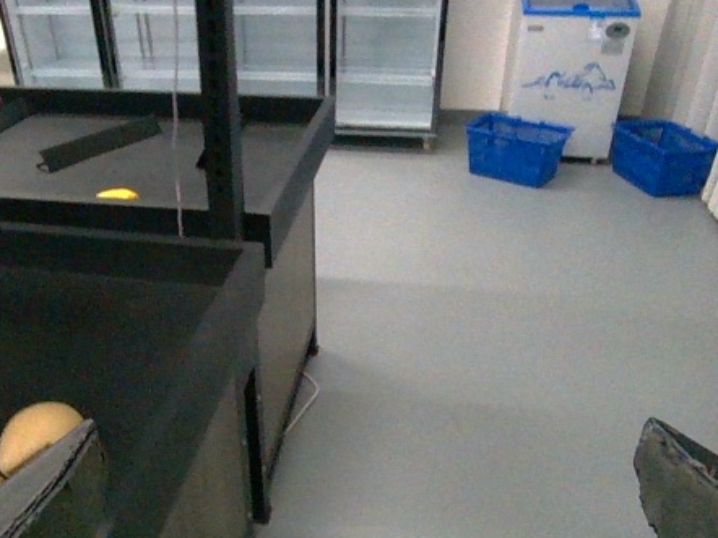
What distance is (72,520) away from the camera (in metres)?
0.084

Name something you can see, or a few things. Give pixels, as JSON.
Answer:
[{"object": "small yellow fruit", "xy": [117, 194]}]

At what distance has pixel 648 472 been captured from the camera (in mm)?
100

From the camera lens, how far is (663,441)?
9.6 centimetres

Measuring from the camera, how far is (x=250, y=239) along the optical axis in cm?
100.1
